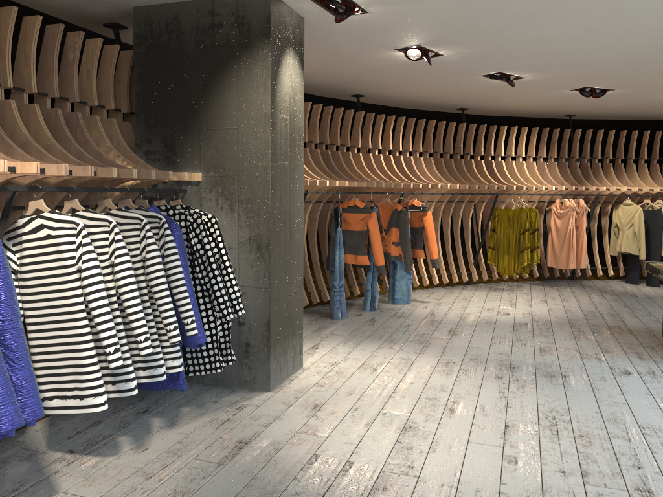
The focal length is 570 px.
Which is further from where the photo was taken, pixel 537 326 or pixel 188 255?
pixel 537 326

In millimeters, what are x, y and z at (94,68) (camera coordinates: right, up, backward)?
(-1703, 1226, -4131)

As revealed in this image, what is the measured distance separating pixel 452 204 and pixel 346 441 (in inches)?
235

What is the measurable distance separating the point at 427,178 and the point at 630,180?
3.92 meters

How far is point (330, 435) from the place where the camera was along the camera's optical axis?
11.0 feet

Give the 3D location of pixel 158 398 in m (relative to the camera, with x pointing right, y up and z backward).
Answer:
(-1.19, -1.10, -3.94)

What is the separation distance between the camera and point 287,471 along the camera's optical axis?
2.92 metres

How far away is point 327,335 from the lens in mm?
5739

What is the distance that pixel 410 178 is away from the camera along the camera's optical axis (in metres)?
8.04

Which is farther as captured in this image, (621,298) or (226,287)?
(621,298)

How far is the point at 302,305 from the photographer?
15.2ft

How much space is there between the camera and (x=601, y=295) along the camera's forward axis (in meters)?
8.19

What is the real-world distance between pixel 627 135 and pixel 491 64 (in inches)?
389

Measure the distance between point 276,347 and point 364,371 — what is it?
826 mm

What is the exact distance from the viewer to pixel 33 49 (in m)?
3.62

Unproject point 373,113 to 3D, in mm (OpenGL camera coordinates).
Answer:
(562, 1683, -7721)

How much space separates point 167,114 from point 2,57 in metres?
1.10

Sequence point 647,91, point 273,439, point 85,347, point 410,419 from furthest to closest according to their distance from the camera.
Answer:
point 647,91 > point 410,419 > point 273,439 > point 85,347

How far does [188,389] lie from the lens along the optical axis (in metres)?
4.13

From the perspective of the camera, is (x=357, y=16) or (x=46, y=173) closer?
(x=46, y=173)

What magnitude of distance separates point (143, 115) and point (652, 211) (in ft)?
26.2

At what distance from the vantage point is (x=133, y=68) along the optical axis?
15.3 feet

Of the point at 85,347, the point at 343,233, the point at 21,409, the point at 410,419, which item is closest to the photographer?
the point at 21,409
